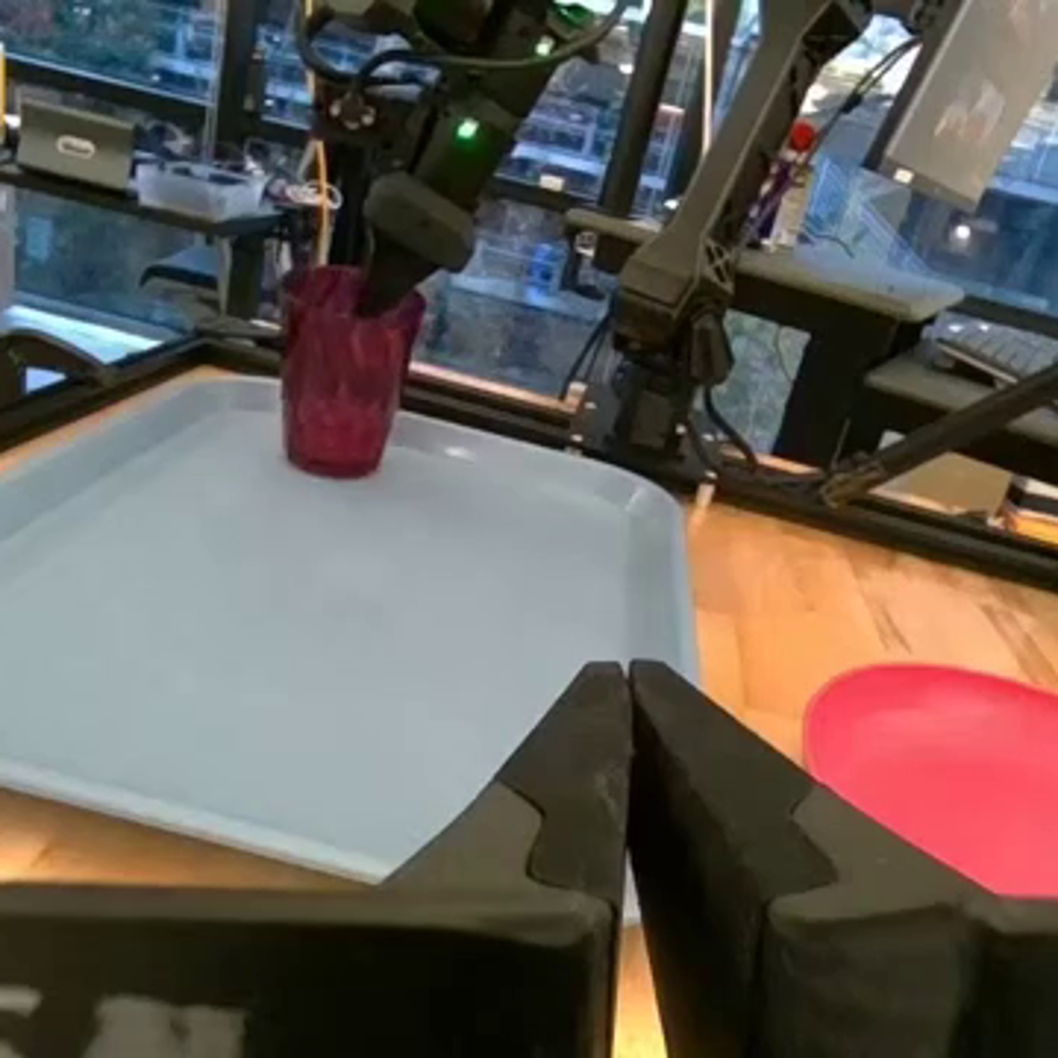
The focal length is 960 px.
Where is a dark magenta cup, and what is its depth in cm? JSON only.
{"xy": [342, 351], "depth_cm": 58.9}
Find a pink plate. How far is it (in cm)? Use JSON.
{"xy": [1047, 797], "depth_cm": 46.0}
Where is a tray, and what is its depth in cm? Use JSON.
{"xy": [224, 648], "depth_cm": 42.3}
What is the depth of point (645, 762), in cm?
8.5
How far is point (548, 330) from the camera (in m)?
3.331
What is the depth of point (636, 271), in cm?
71.5
